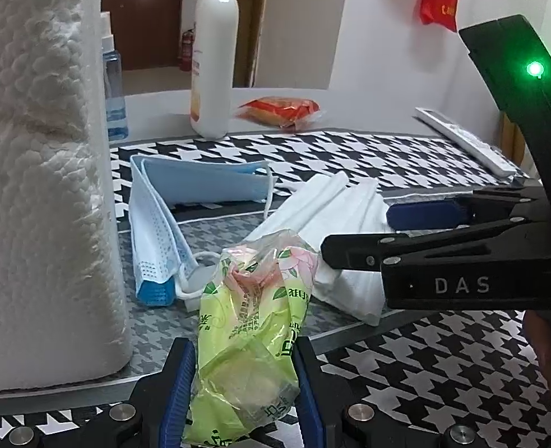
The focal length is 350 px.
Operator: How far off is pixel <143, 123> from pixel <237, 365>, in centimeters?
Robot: 31.6 cm
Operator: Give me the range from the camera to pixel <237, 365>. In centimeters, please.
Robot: 9.5 cm
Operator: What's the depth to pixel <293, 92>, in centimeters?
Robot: 49.3 cm
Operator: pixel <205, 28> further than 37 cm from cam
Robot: no
